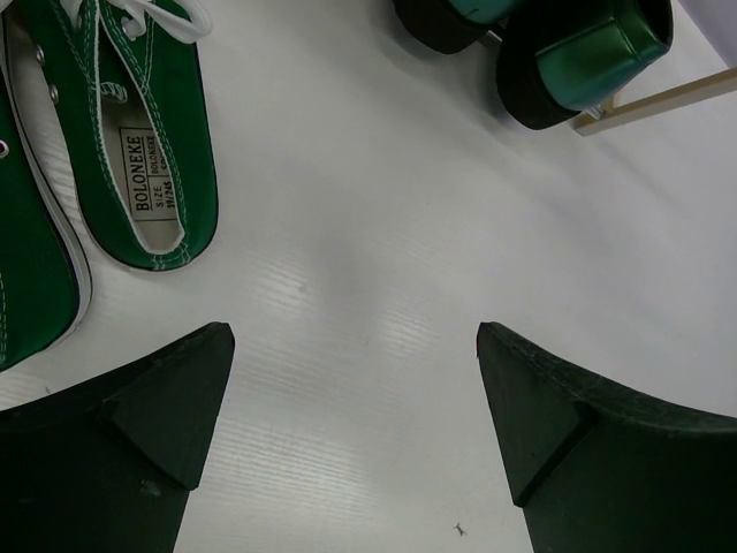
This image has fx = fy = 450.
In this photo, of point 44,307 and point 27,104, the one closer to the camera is point 44,307.
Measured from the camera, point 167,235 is 9.4 inches away.
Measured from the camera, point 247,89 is 11.0 inches away.
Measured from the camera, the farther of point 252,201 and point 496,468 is point 496,468.
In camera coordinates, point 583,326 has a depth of 17.4 inches.
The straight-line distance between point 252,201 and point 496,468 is 11.7 inches.
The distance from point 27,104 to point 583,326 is 18.0 inches.
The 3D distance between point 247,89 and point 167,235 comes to 4.2 inches.
